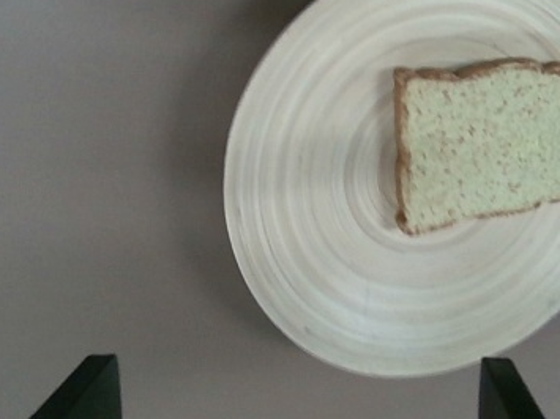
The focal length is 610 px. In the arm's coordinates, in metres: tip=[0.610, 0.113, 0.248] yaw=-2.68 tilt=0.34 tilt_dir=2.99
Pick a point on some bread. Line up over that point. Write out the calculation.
Bread: pixel (496, 136)
Where the gripper would land: (210, 152)
Error right in the image ≈ 0.191 m
Error up in the image ≈ 0.004 m
Image right, in the arm's axes = (cos(yaw), sin(yaw)) = (cos(-2.68), sin(-2.68)) = (-0.895, -0.445)
Image up, in the arm's axes = (-sin(yaw), cos(yaw)) = (0.445, -0.895)
Move = error right × image right + error up × image up = 0.191 × (-0.895, -0.445) + 0.004 × (0.445, -0.895) = (-0.169, -0.089) m
Target = tip + move = (0.610, 0.113) + (-0.169, -0.089) = (0.441, 0.024) m
Distance to move = √((-0.169)² + (-0.089)²) = 0.191 m
Lined up to begin with (within 0.02 m)? 0.191 ≥ 0.02, so no
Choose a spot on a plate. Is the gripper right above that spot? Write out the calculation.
Plate: pixel (380, 301)
Where the gripper would land: (210, 152)
Error right in the image ≈ 0.112 m
Error up in the image ≈ -0.120 m
Image right, in the arm's axes = (cos(yaw), sin(yaw)) = (cos(-2.68), sin(-2.68)) = (-0.895, -0.445)
Image up, in the arm's axes = (-sin(yaw), cos(yaw)) = (0.445, -0.895)
Move = error right × image right + error up × image up = 0.112 × (-0.895, -0.445) + (-0.120) × (0.445, -0.895) = (-0.154, 0.058) m
Target = tip + move = (0.610, 0.113) + (-0.154, 0.058) = (0.456, 0.171) m
Distance to move = √((-0.154)² + 0.058²) = 0.165 m
Lined up (within 0.02 m)? 0.165 ≥ 0.02, so no
